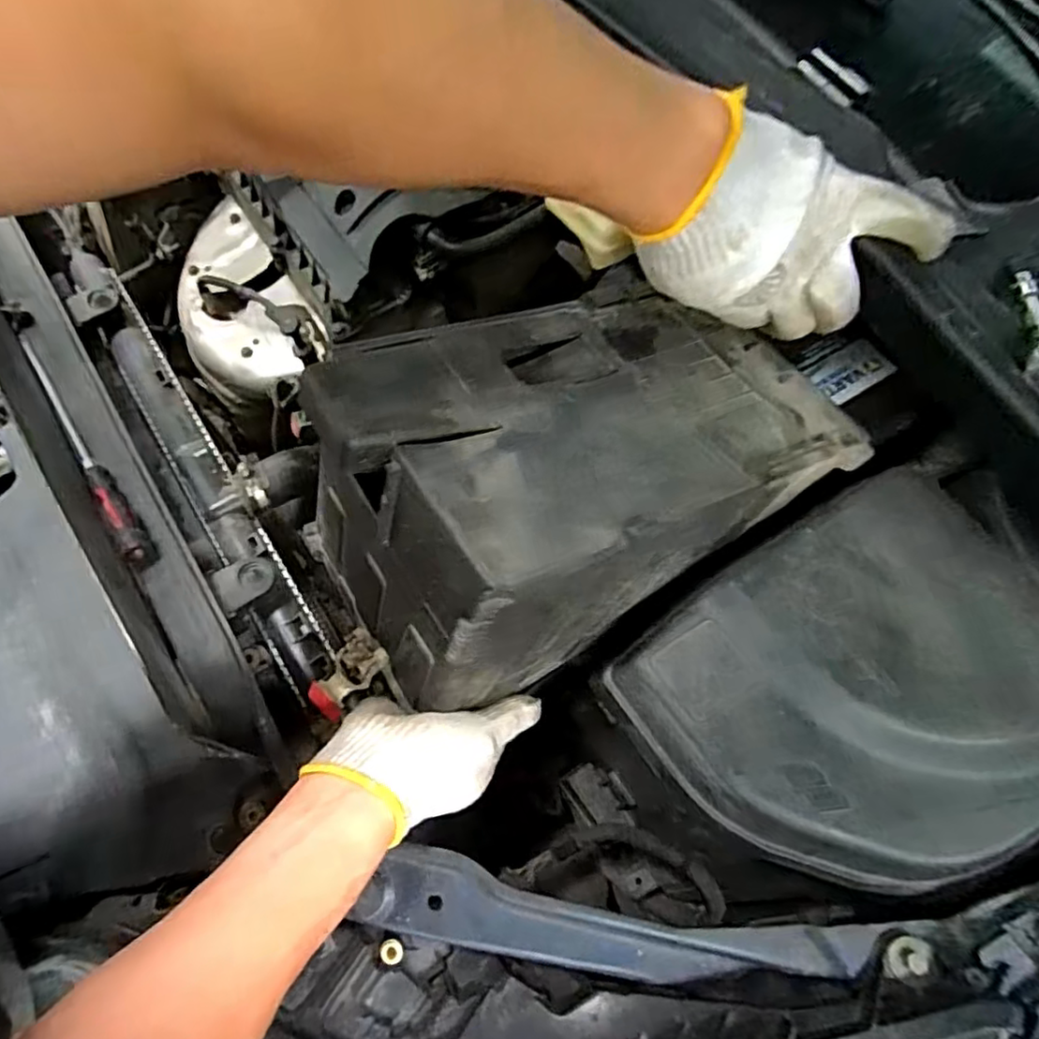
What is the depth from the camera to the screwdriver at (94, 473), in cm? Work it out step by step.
Edge pixels: (30, 342), (144, 569)
Actual size across the view ≈ 21.6 cm
Apparent size = √((144 - 30)² + (569 - 342)²) = 254 px
Focal length ≈ 630 px
Depth = focal length × actual size / apparent size = 630 × 21.6 / 254 = 53.6 cm
